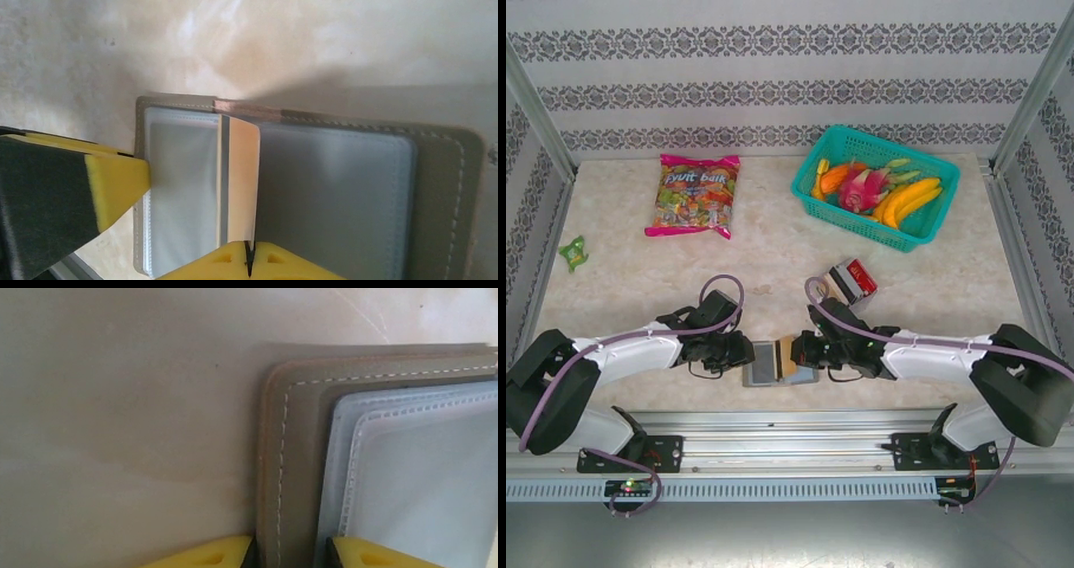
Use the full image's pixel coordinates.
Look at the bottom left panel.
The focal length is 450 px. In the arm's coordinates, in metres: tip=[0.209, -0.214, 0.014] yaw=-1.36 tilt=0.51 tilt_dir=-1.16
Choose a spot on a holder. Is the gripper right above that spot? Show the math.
Holder: at (274, 455)
Going straight down, the gripper lands at: (293, 556)
Gap right in the picture ≈ -0.005 m
Gap up in the picture ≈ 0.026 m
Picture right, in the arm's axes = (cos(yaw), sin(yaw)) = (cos(-1.36), sin(-1.36)) = (0.209, -0.978)
Picture up, in the arm's axes = (-sin(yaw), cos(yaw)) = (0.978, 0.209)
Move = gap right × picture right + gap up × picture up = -0.005 × (0.209, -0.978) + 0.026 × (0.978, 0.209) = (0.024, 0.010) m
Target = tip + move = (0.209, -0.214) + (0.024, 0.010) = (0.233, -0.204) m
Distance to move = √(0.024² + 0.010²) = 0.026 m
Lined up (within 0.02 m)? 0.026 ≥ 0.02, so no
